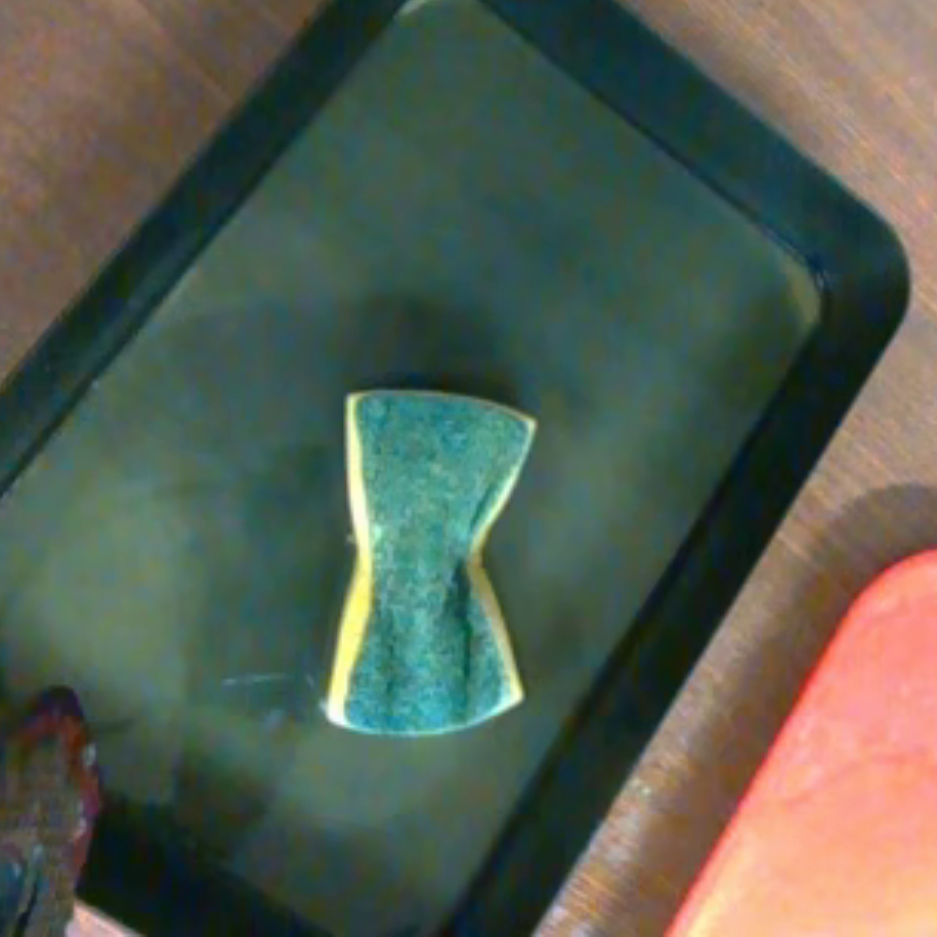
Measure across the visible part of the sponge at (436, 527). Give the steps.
True size ≈ 9.3 cm
Edge pixels: (419, 736), (447, 393)
Apparent size = sqrt((447 - 419)^2 + (736 - 393)^2) = 344 px
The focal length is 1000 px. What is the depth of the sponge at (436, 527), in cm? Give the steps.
Distance from the camera = focal length * true size / apparent size = 1000 * 9.3 / 344 = 27.0 cm
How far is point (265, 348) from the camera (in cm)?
29.3
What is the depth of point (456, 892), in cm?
29.3
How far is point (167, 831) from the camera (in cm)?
27.3
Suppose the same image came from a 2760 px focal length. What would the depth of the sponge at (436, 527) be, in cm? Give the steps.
Distance from the camera = focal length * true size / apparent size = 2760 * 9.3 / 344 = 74.6 cm
